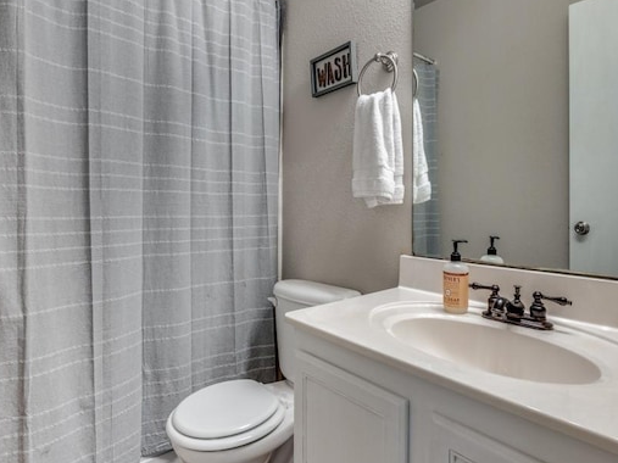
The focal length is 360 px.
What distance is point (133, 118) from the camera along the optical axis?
128 cm

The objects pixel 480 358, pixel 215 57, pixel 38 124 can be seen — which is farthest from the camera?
pixel 215 57

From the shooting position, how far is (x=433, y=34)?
1155 mm

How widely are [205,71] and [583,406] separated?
1.53 meters

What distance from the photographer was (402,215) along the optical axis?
126 centimetres

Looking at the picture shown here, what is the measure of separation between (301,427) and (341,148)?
99 centimetres

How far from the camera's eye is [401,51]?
4.03 ft

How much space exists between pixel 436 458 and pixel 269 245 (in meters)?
1.17

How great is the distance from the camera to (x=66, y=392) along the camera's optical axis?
3.85 ft

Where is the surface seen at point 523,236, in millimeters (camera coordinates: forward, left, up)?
(1003, -575, -14)

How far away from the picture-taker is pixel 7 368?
107 centimetres

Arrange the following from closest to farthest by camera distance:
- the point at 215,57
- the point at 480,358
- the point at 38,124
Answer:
the point at 480,358, the point at 38,124, the point at 215,57

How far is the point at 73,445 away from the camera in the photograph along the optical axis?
46.9 inches

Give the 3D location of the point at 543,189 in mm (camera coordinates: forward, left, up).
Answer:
(970, -608, 111)

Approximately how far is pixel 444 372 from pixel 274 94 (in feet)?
4.65

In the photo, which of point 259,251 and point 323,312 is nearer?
point 323,312

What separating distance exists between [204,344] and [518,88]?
56.2 inches

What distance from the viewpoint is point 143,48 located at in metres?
1.30

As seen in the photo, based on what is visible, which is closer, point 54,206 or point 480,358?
point 480,358

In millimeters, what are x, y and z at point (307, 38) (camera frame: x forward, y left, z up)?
(1581, 8, 852)

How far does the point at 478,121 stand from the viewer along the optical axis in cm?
109

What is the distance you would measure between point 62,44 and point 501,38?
1.36 meters

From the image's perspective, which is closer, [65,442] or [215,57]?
[65,442]
